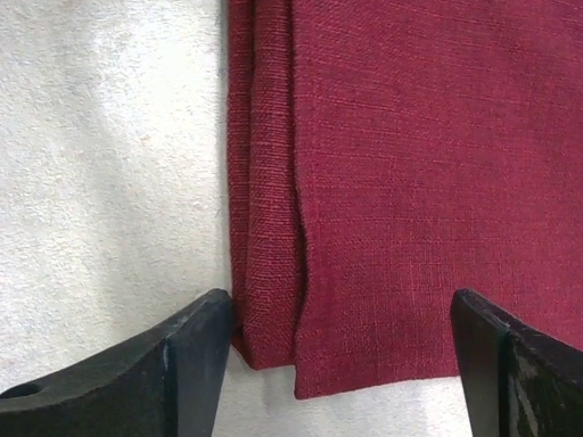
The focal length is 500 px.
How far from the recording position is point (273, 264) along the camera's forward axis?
152 mm

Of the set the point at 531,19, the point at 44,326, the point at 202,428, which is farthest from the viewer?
the point at 531,19

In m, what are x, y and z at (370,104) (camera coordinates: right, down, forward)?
(0.026, -0.037, 0.163)

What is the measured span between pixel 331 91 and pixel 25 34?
8.5 centimetres

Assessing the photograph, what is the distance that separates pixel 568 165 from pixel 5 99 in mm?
189

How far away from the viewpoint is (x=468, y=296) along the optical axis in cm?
13.1

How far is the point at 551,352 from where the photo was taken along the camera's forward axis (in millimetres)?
88

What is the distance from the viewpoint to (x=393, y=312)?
0.542 ft

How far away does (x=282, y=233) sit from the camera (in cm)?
15.4

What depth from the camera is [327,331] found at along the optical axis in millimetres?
157

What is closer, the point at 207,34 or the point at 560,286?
the point at 207,34

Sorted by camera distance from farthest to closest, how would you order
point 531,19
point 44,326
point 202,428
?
1. point 531,19
2. point 44,326
3. point 202,428

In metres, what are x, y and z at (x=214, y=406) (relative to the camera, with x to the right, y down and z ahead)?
(-0.020, 0.049, 0.128)

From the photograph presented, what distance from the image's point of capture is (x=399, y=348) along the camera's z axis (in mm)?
165

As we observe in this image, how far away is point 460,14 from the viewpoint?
17.0cm

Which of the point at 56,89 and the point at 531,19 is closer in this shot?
the point at 56,89

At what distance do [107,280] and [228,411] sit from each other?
5.5cm

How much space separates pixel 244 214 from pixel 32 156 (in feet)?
0.192

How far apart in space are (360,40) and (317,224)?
0.201 ft

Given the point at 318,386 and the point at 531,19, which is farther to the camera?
the point at 531,19

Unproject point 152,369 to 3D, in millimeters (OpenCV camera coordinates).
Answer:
(-25, 27, 90)

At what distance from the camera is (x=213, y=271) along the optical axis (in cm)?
15.6

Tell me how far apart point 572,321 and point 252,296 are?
0.428ft
